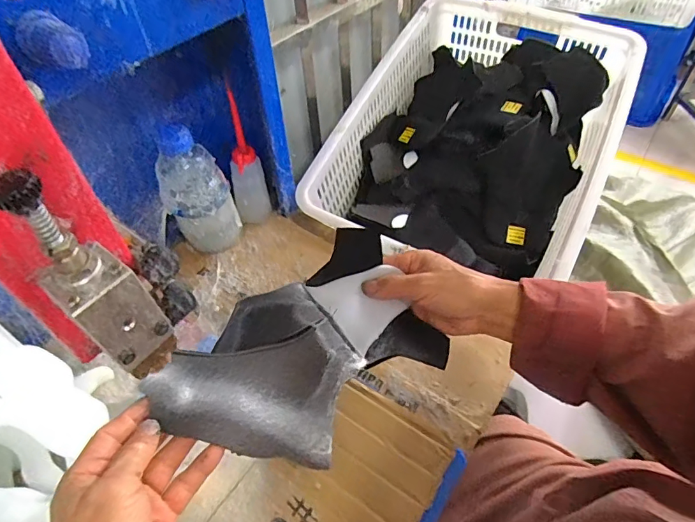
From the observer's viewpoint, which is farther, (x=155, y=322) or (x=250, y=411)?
(x=250, y=411)

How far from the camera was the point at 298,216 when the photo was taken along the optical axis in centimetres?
71.0

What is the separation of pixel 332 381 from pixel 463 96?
2.157 ft

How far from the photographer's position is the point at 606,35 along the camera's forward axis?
30.94 inches

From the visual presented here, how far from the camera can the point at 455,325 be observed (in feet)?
1.386

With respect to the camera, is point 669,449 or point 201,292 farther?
point 201,292

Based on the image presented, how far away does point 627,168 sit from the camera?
1.713m

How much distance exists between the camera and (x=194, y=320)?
1.912 feet

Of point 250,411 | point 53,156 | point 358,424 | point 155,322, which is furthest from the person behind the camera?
point 358,424

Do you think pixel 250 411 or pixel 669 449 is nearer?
pixel 250 411

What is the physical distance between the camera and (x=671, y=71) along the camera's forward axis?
5.931 ft

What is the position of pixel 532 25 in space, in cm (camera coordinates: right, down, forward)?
(34.1, -43.2, 83.6)

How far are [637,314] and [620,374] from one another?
0.172 ft

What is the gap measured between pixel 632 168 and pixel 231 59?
1.689 metres

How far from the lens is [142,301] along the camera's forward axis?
0.244 metres

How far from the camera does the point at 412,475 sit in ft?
1.457

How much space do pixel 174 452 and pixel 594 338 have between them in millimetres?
345

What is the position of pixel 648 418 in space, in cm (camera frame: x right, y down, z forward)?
(25.8, 13.5, 38.8)

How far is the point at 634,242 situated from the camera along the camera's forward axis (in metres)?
0.808

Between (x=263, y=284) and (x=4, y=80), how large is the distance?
1.465ft

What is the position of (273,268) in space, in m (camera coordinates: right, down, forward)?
(-0.103, 0.010, 0.631)

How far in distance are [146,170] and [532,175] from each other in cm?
61.8

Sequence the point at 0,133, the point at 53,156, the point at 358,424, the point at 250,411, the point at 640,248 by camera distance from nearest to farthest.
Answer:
the point at 0,133 < the point at 53,156 < the point at 250,411 < the point at 358,424 < the point at 640,248
